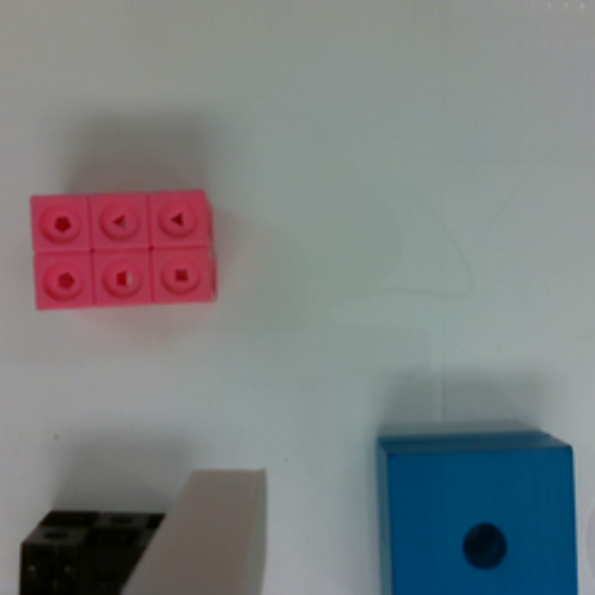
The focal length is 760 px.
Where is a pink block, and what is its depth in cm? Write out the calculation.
Location: (60, 219)
Edge pixels: (33, 224), (88, 224)
Apparent size = 88 - 33 = 55 px
True size ≈ 1.8 cm
Depth = focal length · true size / apparent size = 760 · 1.8 / 55 = 24.9 cm
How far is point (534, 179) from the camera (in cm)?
30.9
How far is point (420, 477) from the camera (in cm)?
27.7
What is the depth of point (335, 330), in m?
0.305
